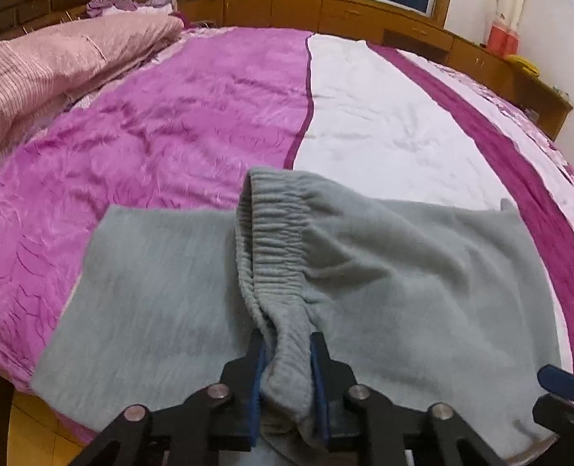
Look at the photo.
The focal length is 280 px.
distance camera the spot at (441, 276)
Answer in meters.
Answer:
0.144 m
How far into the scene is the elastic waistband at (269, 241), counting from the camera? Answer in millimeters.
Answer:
130 mm
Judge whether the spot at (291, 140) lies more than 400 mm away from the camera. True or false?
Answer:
False
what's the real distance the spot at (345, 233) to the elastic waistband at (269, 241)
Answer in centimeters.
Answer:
3.7 cm
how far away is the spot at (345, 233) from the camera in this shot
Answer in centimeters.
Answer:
13.3 cm
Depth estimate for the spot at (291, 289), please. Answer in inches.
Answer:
5.0 in
